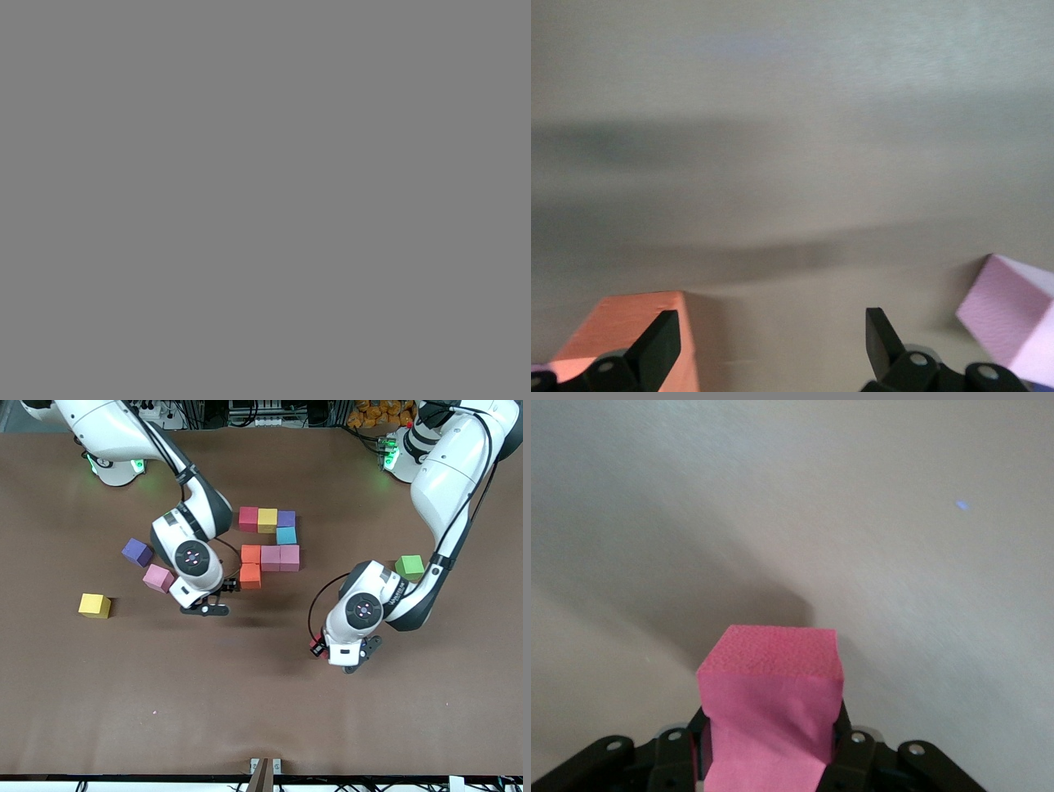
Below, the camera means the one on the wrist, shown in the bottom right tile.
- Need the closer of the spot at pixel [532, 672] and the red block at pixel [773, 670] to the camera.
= red block at pixel [773, 670]
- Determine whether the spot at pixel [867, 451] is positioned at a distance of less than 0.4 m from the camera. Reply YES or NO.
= YES
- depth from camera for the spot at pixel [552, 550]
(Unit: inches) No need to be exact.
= 8
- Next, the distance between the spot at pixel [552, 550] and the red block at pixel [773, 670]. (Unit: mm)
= 167
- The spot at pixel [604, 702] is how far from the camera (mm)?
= 216
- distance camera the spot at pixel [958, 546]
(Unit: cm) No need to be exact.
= 19
